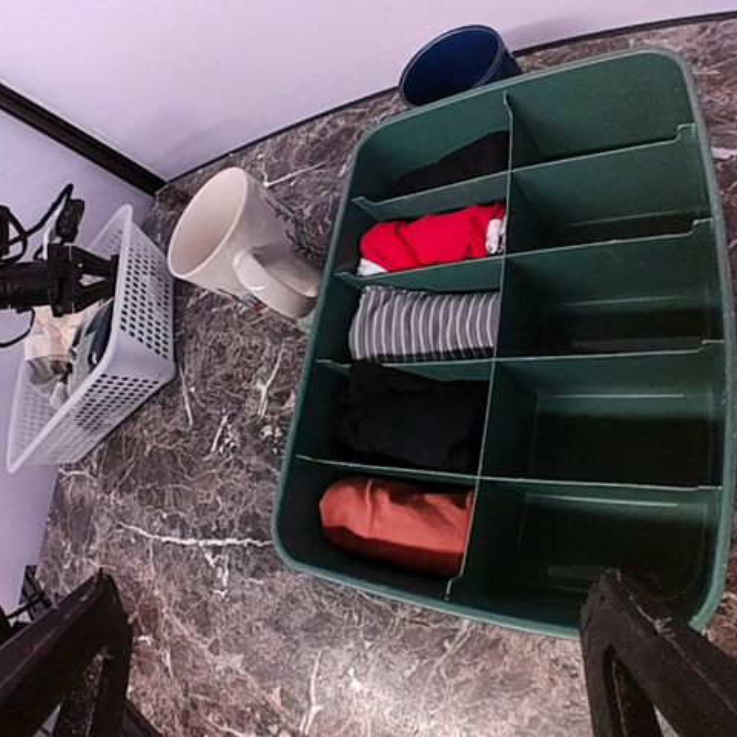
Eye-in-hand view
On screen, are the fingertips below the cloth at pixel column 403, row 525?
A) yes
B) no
A) yes

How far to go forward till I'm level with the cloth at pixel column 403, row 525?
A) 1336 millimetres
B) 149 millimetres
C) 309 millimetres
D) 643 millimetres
B) 149 millimetres

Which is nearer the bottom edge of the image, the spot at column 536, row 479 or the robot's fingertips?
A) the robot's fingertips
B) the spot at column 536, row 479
A) the robot's fingertips

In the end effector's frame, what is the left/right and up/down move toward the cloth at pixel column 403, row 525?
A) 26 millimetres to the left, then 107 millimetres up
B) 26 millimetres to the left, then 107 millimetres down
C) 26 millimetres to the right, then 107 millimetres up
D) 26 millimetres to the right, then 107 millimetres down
D) 26 millimetres to the right, then 107 millimetres down

